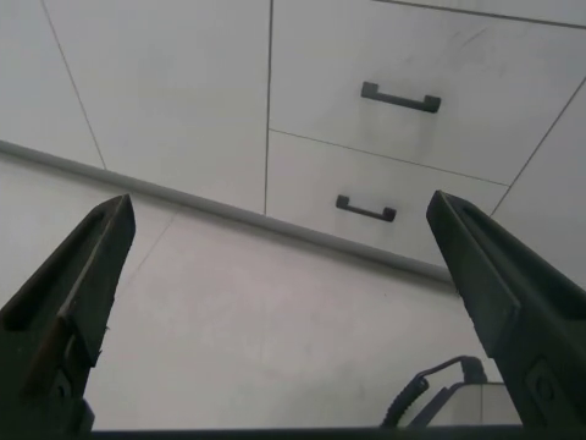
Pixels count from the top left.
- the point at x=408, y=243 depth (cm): 78.0
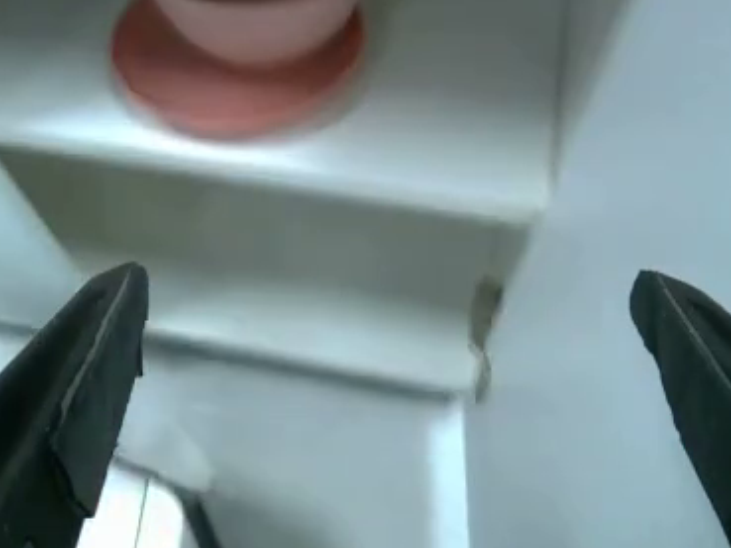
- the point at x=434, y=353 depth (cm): 65.7
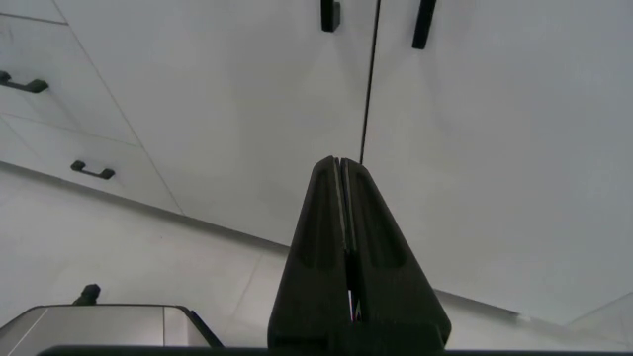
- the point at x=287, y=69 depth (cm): 38.5
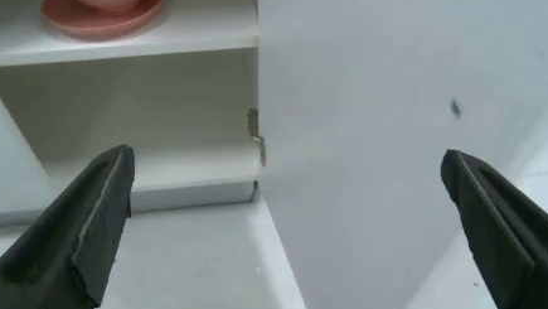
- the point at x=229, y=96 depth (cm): 89.8
